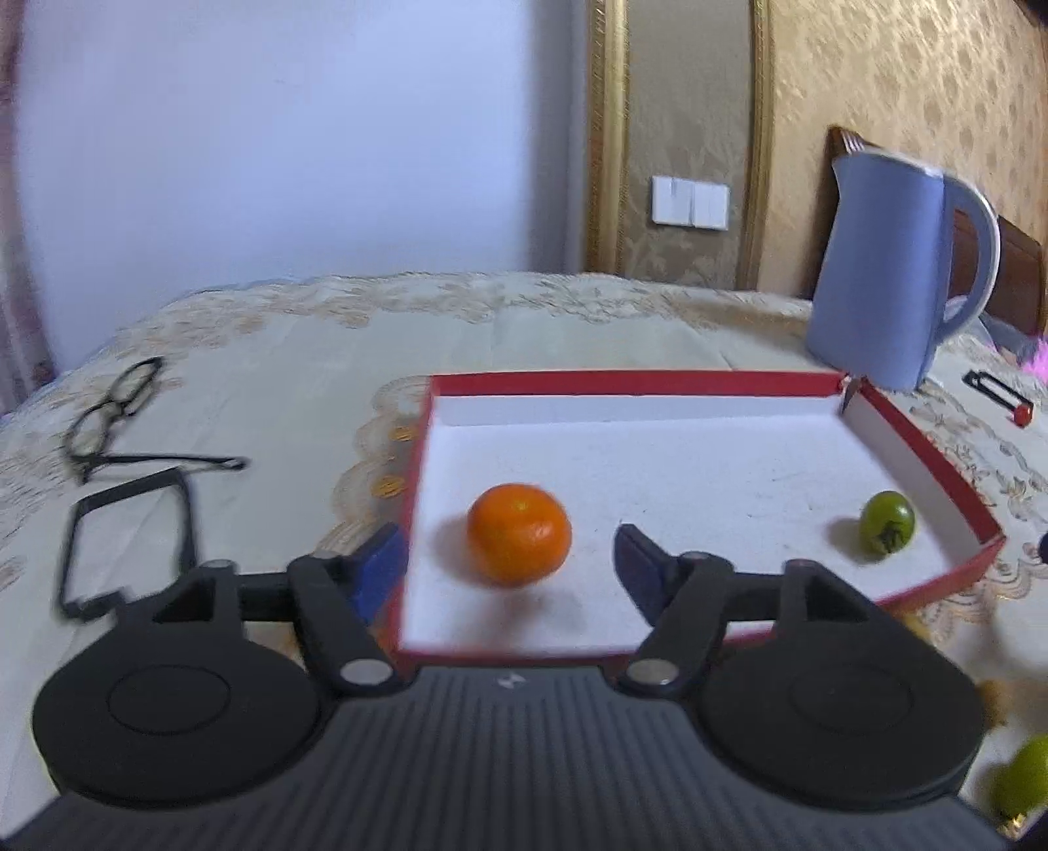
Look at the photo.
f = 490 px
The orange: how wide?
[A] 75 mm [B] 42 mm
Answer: B
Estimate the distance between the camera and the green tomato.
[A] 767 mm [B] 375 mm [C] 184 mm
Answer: C
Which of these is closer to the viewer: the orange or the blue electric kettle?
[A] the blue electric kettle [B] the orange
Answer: B
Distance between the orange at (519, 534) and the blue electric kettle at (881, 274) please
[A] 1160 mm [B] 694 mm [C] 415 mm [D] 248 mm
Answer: C
